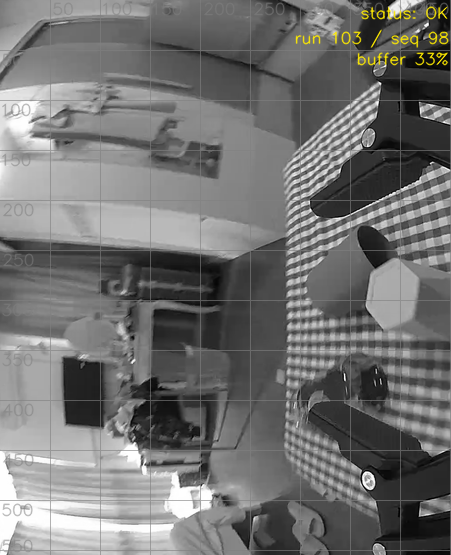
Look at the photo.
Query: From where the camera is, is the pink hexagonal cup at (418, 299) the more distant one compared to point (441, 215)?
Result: No.
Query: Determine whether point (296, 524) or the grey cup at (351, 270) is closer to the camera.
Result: The grey cup at (351, 270).
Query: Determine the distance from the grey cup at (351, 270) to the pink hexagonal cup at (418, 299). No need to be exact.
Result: 10 centimeters.
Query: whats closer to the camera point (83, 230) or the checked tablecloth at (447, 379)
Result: The checked tablecloth at (447, 379).
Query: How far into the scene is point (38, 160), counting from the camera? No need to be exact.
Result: 99 centimeters.
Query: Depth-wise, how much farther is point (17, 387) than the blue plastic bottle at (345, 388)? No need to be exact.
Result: 179 centimeters.
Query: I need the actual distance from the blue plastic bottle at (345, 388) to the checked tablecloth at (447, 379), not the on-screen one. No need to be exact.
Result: 11 centimeters.
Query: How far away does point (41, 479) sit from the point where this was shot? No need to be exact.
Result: 204 centimeters.
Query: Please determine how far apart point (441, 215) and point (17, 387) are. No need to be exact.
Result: 319 centimeters.
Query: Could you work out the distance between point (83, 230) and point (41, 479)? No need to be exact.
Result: 300 centimeters.
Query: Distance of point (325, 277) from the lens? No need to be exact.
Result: 29 centimeters.
